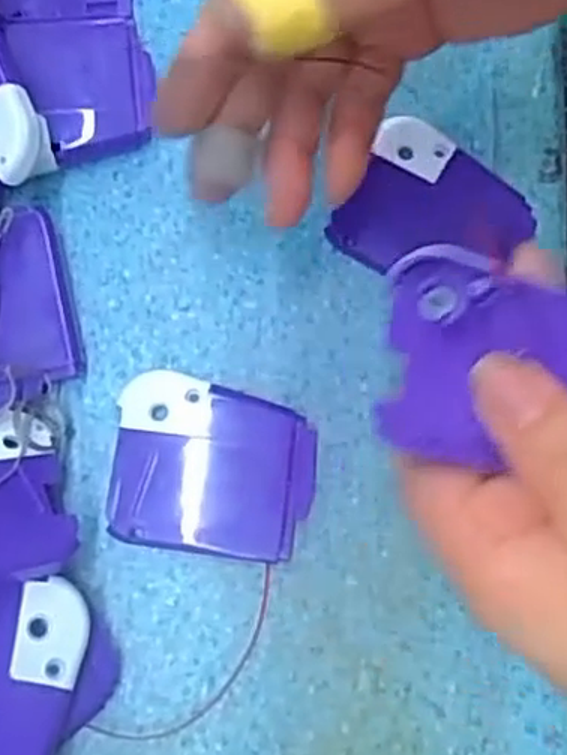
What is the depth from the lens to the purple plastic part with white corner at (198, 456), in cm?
27.7
